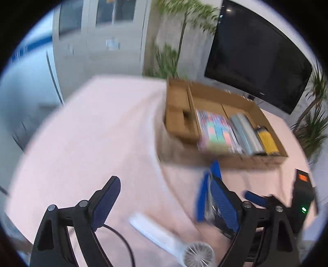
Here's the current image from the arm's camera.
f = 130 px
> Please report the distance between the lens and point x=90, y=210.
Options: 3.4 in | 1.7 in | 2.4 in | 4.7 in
2.4 in
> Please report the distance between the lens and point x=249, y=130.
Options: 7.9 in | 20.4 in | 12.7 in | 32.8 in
12.7 in
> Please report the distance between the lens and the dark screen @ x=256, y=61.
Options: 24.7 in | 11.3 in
24.7 in
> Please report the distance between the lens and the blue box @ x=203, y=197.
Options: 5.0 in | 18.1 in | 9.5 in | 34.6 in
9.5 in
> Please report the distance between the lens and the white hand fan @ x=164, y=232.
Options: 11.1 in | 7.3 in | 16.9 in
7.3 in
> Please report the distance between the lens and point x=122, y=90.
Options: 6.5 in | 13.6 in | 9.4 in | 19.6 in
19.6 in
